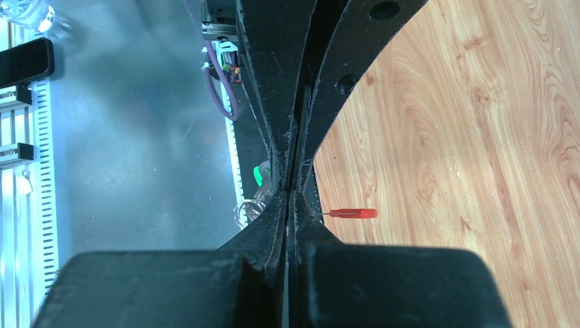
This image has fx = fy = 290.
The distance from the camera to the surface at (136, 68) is 535 mm.
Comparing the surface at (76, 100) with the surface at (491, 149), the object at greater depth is the surface at (76, 100).
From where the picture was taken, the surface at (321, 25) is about 87 mm away.
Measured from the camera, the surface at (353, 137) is 465 mm away.
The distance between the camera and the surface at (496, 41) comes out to 452 mm.
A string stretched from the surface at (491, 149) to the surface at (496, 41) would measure 172 mm.
